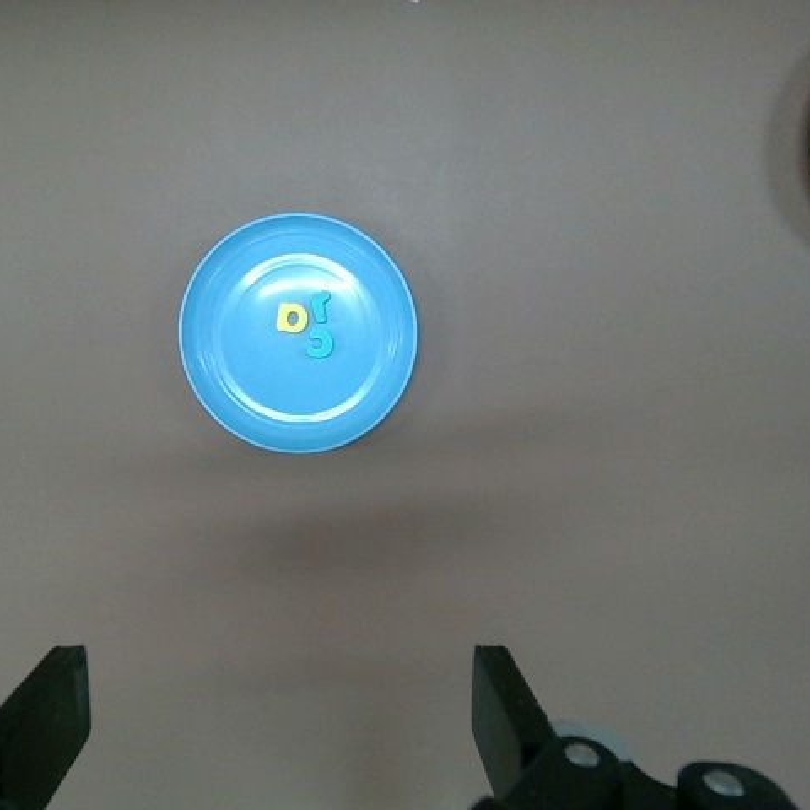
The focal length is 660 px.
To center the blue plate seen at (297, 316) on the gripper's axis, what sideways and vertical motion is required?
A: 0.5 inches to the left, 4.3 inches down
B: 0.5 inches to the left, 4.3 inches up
B
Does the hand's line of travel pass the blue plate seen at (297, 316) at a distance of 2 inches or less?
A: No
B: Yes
A
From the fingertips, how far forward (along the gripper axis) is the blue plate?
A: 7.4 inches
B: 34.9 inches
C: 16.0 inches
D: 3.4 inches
C
